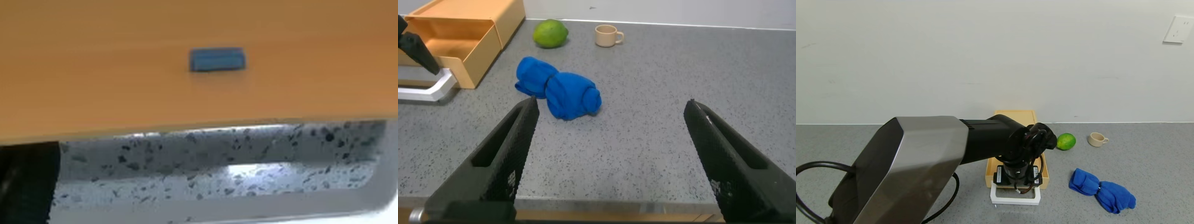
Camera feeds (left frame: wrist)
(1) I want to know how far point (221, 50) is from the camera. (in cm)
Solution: It's about 13.1 cm away.
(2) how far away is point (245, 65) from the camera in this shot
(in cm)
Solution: 12.5 cm from the camera.
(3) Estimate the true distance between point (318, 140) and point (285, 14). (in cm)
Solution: 5.3 cm or so.
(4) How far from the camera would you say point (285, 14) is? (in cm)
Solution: Its depth is about 14.7 cm.
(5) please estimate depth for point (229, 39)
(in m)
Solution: Point (229, 39) sits about 0.148 m away.
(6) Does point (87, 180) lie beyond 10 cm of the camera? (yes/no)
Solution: Yes.
